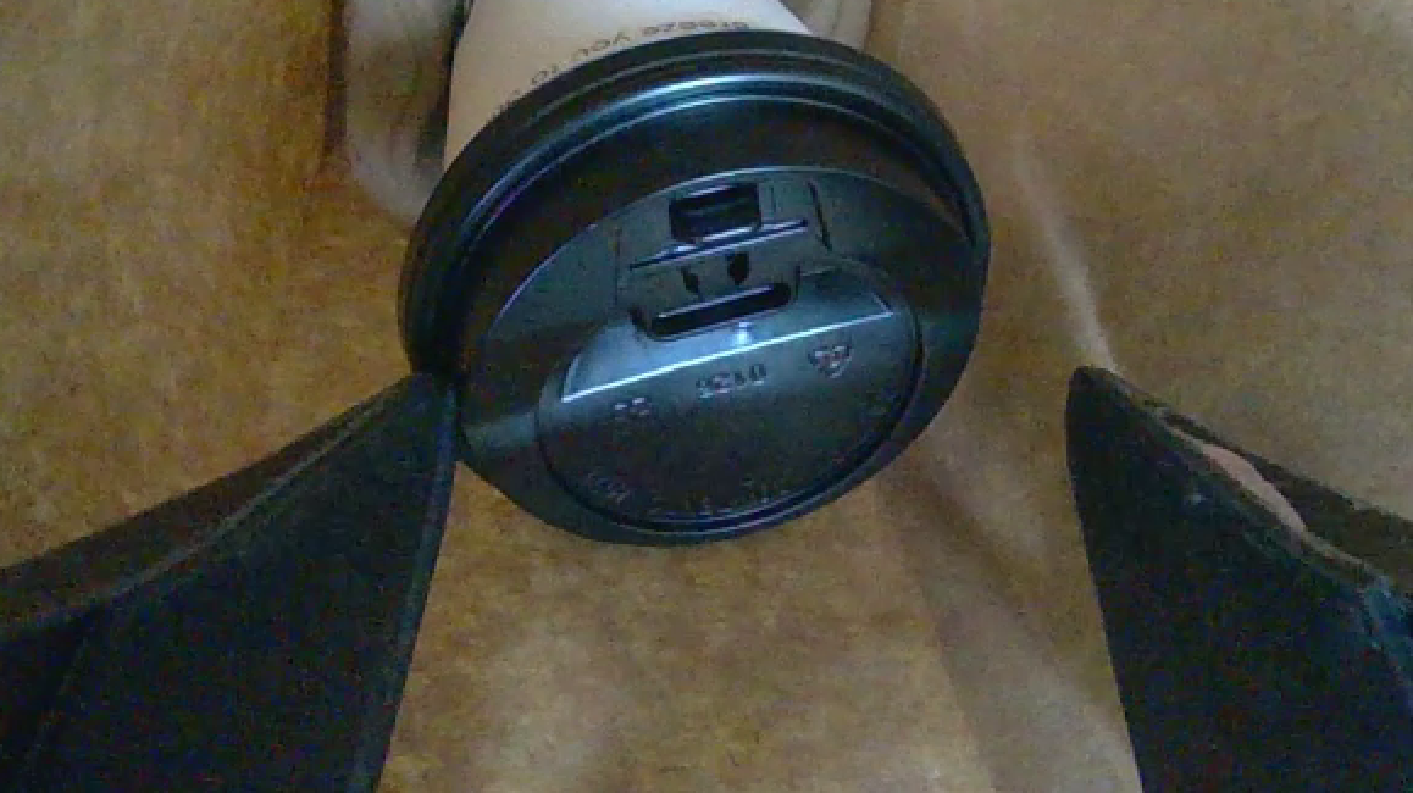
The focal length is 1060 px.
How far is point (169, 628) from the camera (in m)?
0.077
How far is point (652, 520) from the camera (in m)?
0.156
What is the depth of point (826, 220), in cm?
13.7
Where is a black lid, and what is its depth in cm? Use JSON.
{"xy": [691, 274], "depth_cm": 13.6}
